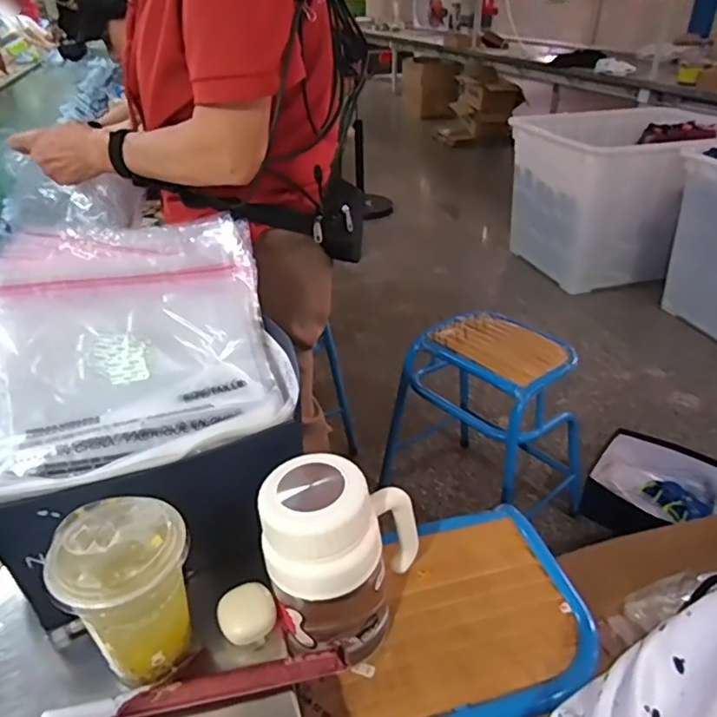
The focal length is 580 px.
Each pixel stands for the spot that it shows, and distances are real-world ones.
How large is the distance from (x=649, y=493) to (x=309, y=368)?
972 millimetres

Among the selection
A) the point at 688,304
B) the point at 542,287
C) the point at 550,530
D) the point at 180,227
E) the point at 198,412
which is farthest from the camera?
the point at 542,287

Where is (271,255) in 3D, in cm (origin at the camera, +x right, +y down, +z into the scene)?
(-12.4, -14.7, 82.2)

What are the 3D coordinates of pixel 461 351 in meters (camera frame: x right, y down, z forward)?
(0.224, -0.014, 1.259)

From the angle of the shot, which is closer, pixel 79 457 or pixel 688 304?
pixel 79 457

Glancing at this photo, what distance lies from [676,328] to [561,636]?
1905 millimetres

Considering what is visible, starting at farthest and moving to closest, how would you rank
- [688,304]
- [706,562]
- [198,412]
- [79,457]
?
[688,304]
[706,562]
[198,412]
[79,457]

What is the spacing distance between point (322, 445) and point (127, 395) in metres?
0.50

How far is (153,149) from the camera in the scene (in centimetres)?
68.3

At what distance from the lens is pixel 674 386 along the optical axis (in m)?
1.86

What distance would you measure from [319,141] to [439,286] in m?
1.70

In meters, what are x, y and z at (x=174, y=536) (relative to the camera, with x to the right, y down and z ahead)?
(-0.133, 0.129, 0.419)

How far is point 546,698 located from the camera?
49.4cm

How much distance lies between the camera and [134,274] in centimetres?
66.6

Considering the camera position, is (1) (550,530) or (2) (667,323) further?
(2) (667,323)

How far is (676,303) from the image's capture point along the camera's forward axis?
84.66 inches

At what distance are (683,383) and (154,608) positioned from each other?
1.89 metres

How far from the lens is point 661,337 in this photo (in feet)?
6.85

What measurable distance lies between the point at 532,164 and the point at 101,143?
82.81 inches

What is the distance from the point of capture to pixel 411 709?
1.602 feet

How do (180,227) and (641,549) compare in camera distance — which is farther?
(641,549)

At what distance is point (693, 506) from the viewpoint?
4.565ft

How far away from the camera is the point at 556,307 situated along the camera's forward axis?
93.84 inches
